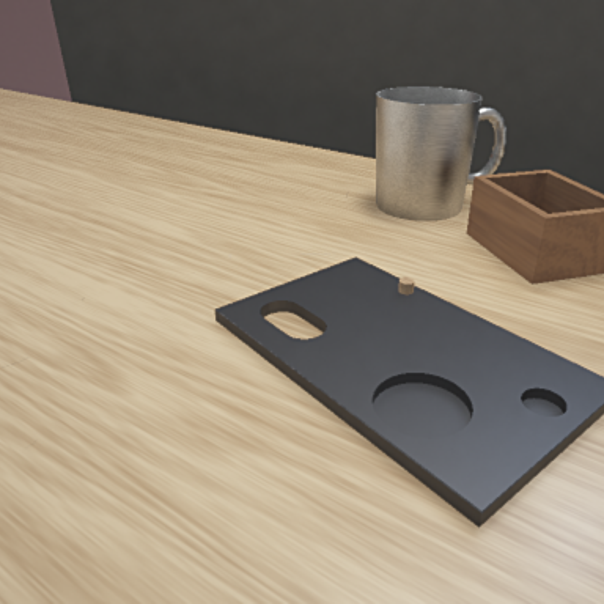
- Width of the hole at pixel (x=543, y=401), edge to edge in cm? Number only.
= 2.0
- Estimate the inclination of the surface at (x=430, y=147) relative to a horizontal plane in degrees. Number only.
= 88
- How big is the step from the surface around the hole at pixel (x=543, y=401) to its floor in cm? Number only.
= 0.6
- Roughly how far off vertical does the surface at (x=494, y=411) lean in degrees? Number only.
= 90
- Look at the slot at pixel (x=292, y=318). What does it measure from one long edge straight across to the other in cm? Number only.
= 2.4
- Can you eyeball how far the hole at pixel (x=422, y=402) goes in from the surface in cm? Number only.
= 0.6
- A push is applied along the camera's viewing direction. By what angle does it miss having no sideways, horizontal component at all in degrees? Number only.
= 60
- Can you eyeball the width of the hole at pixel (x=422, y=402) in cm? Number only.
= 4.5
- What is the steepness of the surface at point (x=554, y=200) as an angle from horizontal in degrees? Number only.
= 90
